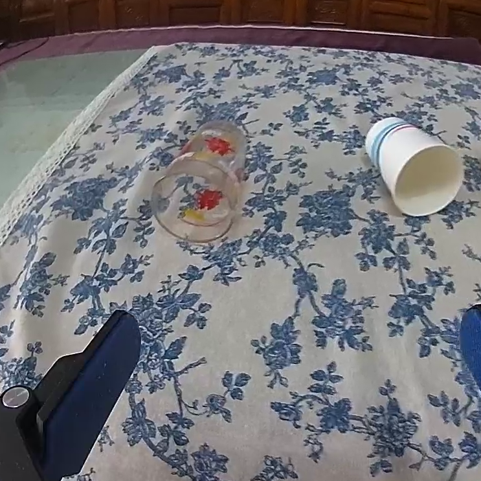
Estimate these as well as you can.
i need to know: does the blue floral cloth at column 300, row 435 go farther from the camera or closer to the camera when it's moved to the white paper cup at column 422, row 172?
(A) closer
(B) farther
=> B
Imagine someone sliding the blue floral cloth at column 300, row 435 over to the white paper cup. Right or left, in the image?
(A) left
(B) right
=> B
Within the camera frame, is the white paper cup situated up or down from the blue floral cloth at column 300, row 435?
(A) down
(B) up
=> B
